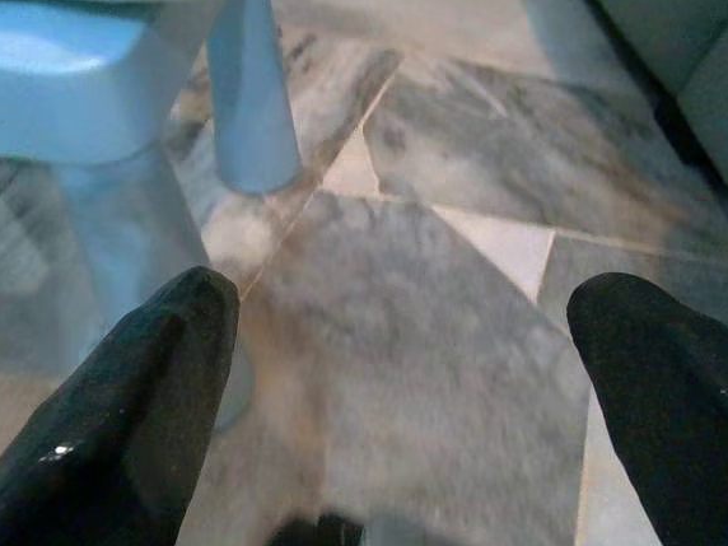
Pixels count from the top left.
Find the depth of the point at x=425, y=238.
Looks like 577 mm.
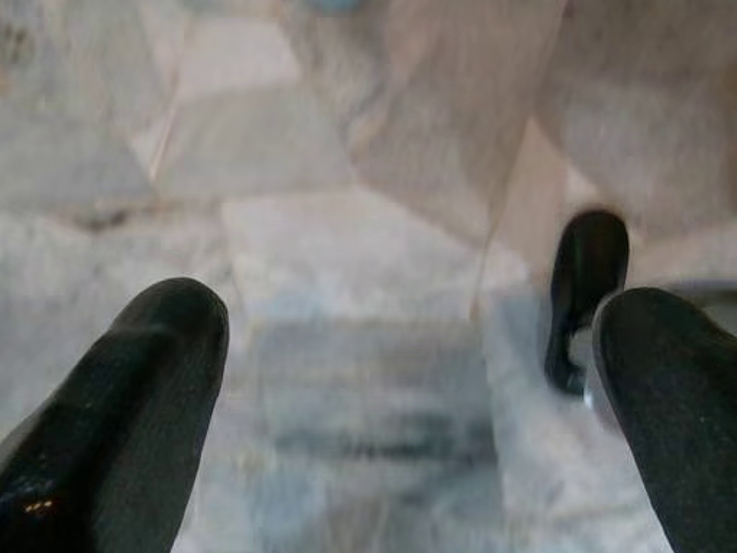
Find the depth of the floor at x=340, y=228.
Looks like 677 mm.
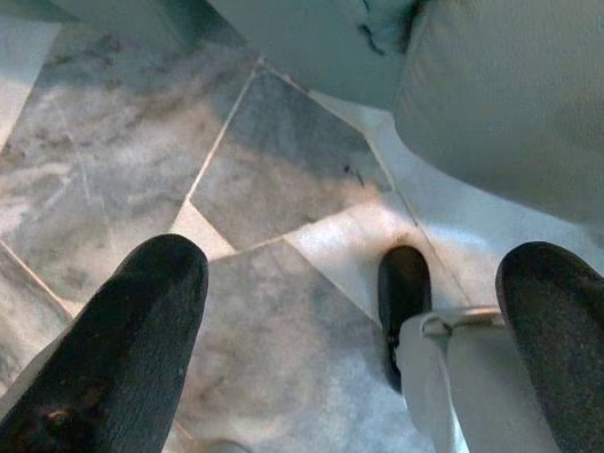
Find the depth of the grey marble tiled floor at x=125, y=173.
Looks like 704 mm.
